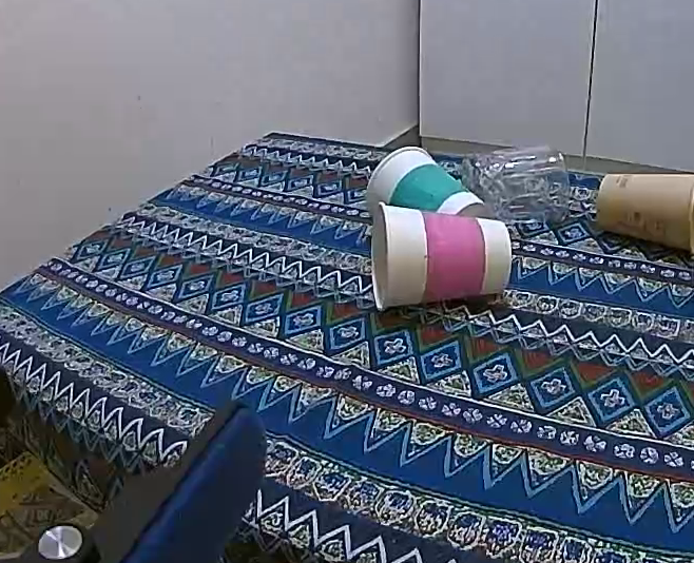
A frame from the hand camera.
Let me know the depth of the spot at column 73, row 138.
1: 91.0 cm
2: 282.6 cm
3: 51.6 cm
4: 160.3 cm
1
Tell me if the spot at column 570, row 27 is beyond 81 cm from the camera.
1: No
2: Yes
2
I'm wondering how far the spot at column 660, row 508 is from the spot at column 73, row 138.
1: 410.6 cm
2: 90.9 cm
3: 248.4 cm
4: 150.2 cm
2
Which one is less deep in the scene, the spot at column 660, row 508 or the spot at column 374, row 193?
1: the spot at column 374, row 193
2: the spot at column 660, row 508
2
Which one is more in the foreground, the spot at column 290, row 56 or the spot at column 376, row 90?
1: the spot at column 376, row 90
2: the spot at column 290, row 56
2
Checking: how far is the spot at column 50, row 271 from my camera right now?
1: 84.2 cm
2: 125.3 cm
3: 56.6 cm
3
